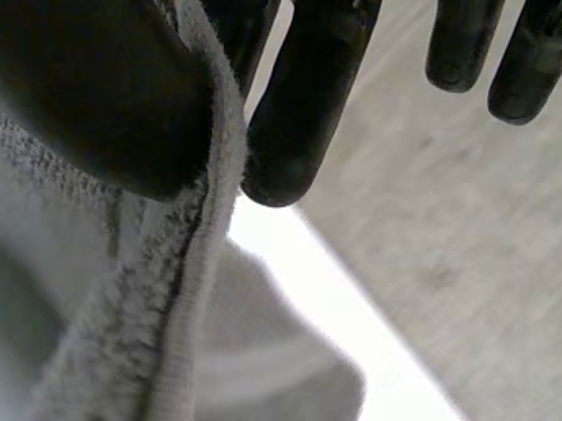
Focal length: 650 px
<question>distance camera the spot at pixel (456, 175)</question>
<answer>644 mm</answer>
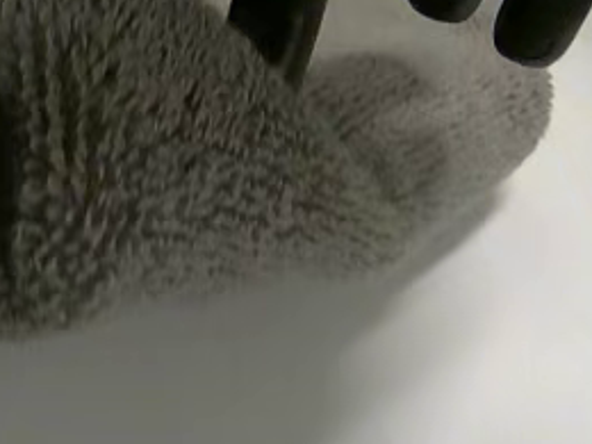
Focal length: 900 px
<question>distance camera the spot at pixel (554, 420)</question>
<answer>283 mm</answer>
